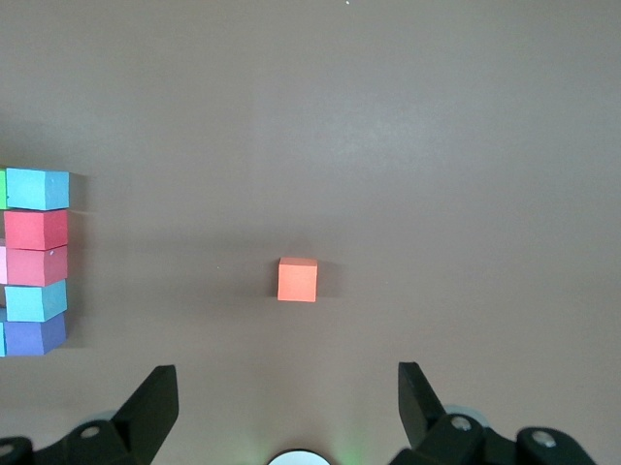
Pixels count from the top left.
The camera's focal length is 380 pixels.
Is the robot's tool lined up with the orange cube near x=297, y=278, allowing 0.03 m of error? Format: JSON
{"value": false}
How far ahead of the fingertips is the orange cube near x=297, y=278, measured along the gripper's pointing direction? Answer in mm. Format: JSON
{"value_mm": 438}
